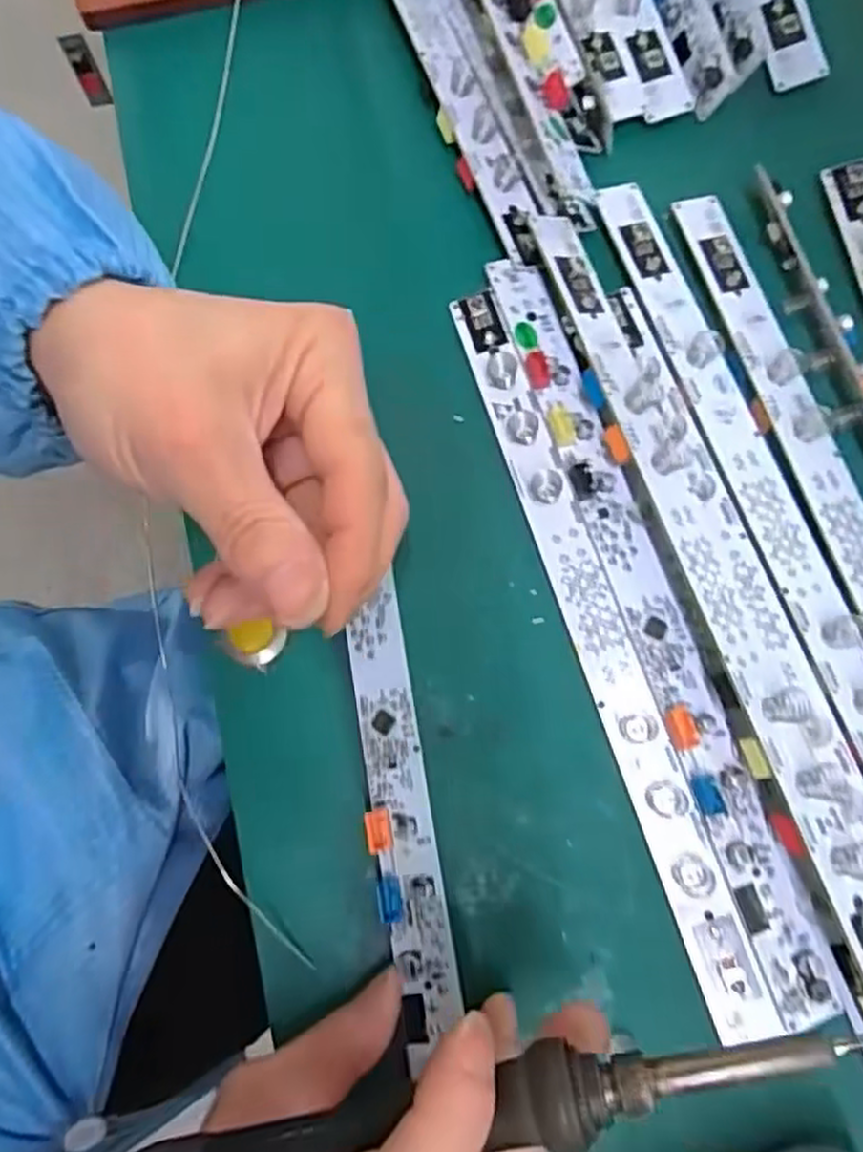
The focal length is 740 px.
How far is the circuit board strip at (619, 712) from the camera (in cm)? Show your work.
Edges: (486, 291), (761, 1035)
Actual size ≈ 28.9 cm
Size in the image = √((761 − 486)² + (1035 − 291)²) = 793 px
Depth = focal length × actual size / size in the image = 740 × 28.9 / 793 = 27.0 cm
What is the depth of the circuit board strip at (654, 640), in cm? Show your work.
Edges: (498, 262), (787, 1032)
Actual size ≈ 29.7 cm
Size in the image = √((787 − 498)² + (1032 − 262)²) = 822 px
Depth = focal length × actual size / size in the image = 740 × 29.7 / 822 = 26.7 cm
